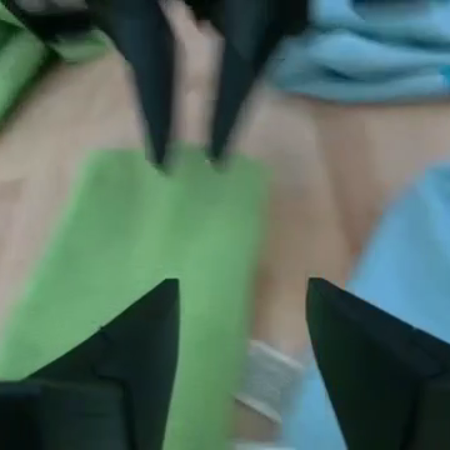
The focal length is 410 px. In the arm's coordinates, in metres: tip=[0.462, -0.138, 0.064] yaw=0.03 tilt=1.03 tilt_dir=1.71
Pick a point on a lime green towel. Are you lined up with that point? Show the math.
Lime green towel: pixel (153, 226)
Spot straight below the gripper: (265, 378)
Offset right in the picture ≈ -0.053 m
Offset up in the picture ≈ 0.084 m
Picture right, in the arm's axes = (cos(yaw), sin(yaw)) = (cos(0.03), sin(0.03)) = (1.000, 0.030)
Picture up, in the arm's axes = (-sin(yaw), cos(yaw)) = (-0.030, 1.000)
Move = offset right × picture right + offset up × picture up = -0.053 × (1.000, 0.030) + 0.084 × (-0.030, 1.000) = (-0.056, 0.082) m
Target = tip + move = (0.462, -0.138) + (-0.056, 0.082) = (0.406, -0.056) m
Length of the move = √((-0.056)² + 0.082²) = 0.099 m
Lined up (within 0.02 m)? 0.099 ≥ 0.02, so no
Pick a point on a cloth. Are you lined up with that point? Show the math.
Cloth: pixel (386, 50)
Spot straight below the gripper: (265, 378)
Offset right in the picture ≈ 0.085 m
Offset up in the picture ≈ 0.162 m
Picture right, in the arm's axes = (cos(yaw), sin(yaw)) = (cos(0.03), sin(0.03)) = (1.000, 0.030)
Picture up, in the arm's axes = (-sin(yaw), cos(yaw)) = (-0.030, 1.000)
Move = offset right × picture right + offset up × picture up = 0.085 × (1.000, 0.030) + 0.162 × (-0.030, 1.000) = (0.080, 0.165) m
Target = tip + move = (0.462, -0.138) + (0.080, 0.165) = (0.542, 0.027) m
Length of the move = √(0.080² + 0.165²) = 0.183 m
Lined up (within 0.02 m)? 0.183 ≥ 0.02, so no
